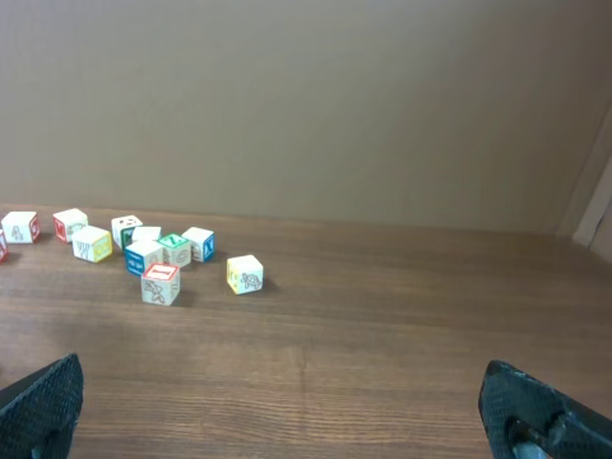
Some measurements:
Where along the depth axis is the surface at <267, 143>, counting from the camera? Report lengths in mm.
about 597 millimetres
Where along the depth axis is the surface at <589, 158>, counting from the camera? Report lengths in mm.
about 656 millimetres
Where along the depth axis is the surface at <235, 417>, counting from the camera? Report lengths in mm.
about 299 millimetres
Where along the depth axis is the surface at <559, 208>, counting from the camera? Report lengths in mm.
about 692 millimetres
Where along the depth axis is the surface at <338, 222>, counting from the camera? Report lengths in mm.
about 647 millimetres
